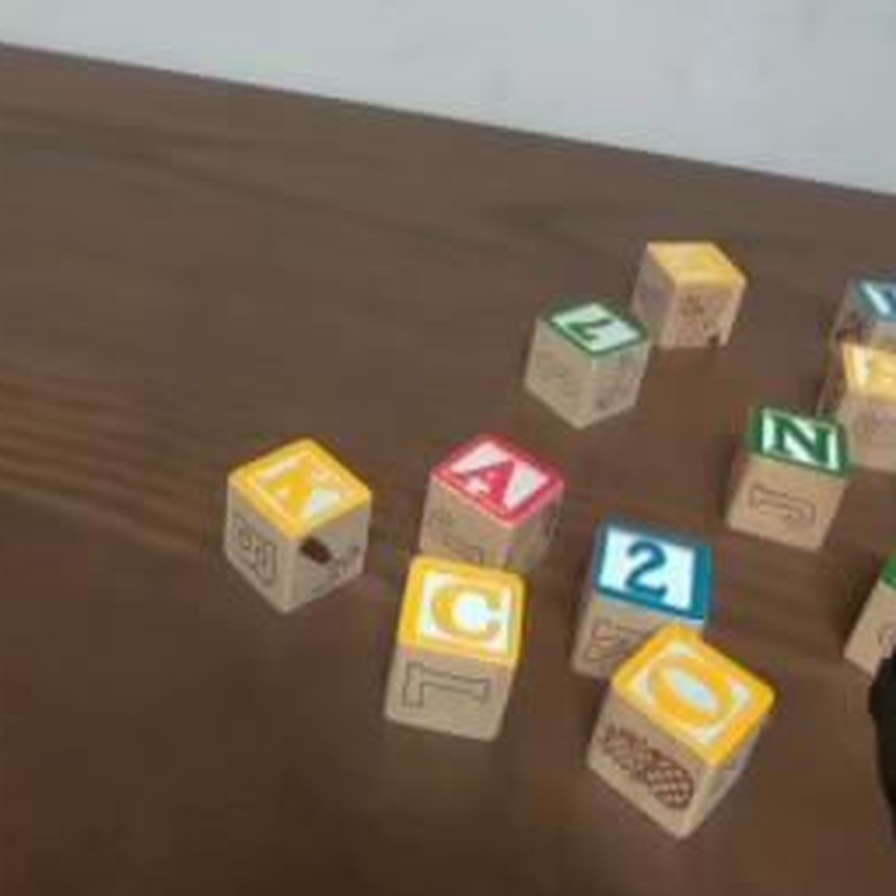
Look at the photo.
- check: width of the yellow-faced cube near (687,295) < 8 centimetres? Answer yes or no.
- yes
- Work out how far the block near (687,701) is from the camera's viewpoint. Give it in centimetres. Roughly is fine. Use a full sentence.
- Looking through the camera, the block near (687,701) is about 26 centimetres away.
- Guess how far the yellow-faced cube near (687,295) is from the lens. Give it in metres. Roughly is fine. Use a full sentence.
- The yellow-faced cube near (687,295) lies at roughly 0.43 metres from the camera.
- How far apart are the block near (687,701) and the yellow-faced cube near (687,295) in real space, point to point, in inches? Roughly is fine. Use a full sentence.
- The direct distance between the block near (687,701) and the yellow-faced cube near (687,295) works out to 8 inches.
